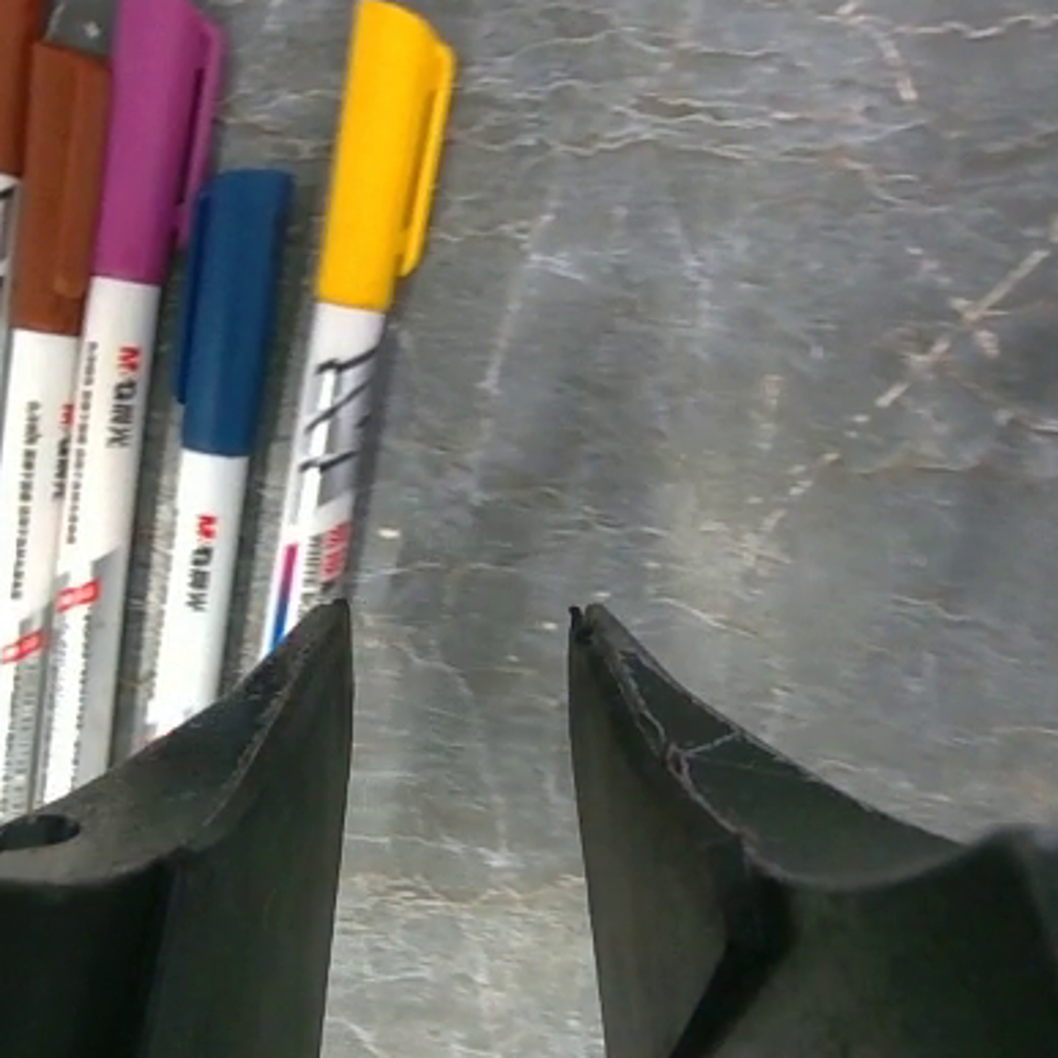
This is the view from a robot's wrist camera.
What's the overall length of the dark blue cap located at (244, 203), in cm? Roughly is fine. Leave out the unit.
4
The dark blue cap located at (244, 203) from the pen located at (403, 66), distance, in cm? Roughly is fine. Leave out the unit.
3
